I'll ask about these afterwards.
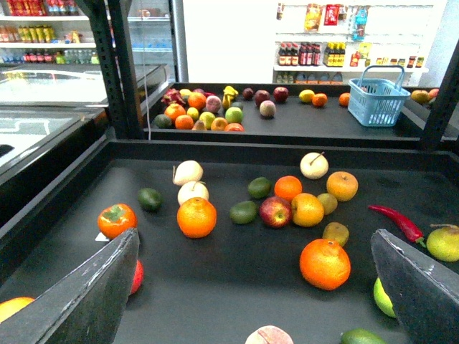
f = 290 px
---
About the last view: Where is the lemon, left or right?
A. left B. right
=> B
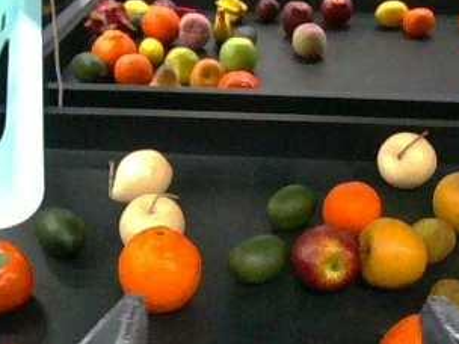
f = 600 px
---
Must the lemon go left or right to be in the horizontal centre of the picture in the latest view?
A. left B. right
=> A
